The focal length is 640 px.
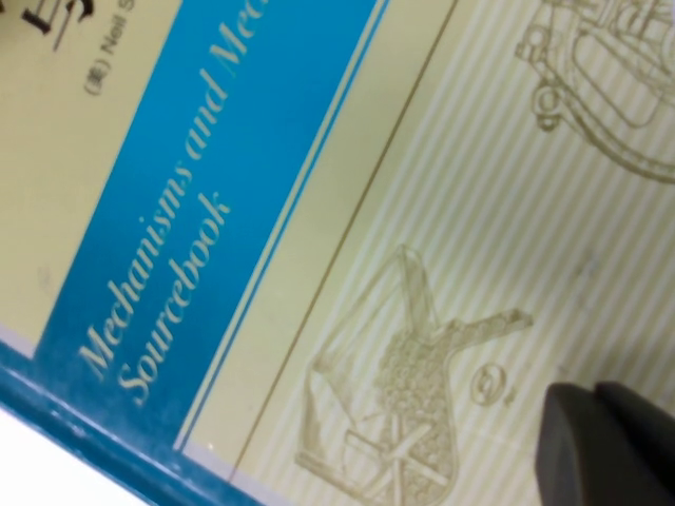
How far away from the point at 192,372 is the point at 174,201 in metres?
0.04

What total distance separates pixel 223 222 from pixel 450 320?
5.4 cm

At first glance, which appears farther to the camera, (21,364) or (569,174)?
(21,364)

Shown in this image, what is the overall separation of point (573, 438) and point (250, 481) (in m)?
0.07

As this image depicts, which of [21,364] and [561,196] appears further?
[21,364]

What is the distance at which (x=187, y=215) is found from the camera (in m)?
0.14

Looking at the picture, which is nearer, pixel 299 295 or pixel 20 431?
pixel 299 295

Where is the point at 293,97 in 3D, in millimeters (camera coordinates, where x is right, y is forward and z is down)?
(-9, 138, -37)

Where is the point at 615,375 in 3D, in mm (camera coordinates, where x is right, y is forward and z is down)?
(53, 123, 21)

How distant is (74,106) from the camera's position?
15.1 cm

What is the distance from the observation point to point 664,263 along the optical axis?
120 mm

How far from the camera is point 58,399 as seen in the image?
15.4cm

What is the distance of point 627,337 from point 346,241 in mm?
58

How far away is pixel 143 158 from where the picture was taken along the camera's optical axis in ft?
0.48

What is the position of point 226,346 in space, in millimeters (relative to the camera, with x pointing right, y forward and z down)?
(-24, 142, 18)

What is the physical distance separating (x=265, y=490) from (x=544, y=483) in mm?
59

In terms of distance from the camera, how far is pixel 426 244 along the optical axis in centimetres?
13.1

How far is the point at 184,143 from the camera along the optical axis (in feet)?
0.47

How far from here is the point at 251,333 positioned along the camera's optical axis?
14.1 centimetres

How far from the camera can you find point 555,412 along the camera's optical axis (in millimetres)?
111
